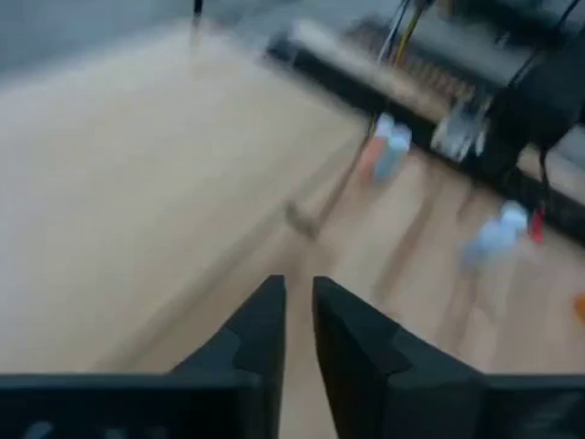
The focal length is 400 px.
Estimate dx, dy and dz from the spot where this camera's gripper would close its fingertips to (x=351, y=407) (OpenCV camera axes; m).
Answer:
(0.009, 0.015, -0.036)

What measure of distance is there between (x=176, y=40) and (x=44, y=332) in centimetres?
45.1

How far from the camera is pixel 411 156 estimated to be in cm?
55.5

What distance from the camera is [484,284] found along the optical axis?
449 mm

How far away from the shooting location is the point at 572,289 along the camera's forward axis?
0.482 m

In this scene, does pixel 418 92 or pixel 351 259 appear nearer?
pixel 351 259

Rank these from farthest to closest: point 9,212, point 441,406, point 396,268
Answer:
point 396,268 > point 9,212 > point 441,406

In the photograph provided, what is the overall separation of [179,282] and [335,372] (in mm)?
285

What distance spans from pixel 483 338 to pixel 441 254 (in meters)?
0.098

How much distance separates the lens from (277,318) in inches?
3.05

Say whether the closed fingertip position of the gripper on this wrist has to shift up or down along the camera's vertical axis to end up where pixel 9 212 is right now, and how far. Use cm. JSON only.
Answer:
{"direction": "up", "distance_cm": 2.6}

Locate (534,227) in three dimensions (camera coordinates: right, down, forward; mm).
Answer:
(313, 10, 533)

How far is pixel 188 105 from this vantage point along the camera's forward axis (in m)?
0.491

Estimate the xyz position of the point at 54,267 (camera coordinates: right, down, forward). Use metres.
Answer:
(-0.201, 0.041, 0.317)

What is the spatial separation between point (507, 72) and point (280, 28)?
442 mm

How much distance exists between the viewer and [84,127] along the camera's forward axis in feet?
1.373

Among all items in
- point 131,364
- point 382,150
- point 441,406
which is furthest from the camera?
point 382,150

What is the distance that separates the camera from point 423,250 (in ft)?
1.489

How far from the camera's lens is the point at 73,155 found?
392 mm

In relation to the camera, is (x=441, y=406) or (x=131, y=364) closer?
(x=441, y=406)

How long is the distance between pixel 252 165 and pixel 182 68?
7.59 inches

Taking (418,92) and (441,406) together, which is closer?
(441,406)

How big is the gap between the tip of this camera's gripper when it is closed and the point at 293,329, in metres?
0.252

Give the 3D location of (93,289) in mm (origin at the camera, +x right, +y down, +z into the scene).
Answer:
(-166, 58, 316)

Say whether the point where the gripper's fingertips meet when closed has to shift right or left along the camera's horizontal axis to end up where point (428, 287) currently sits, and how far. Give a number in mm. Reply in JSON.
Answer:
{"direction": "right", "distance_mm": 139}

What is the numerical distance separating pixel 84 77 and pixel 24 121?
0.334ft

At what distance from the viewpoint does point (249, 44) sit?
617 mm
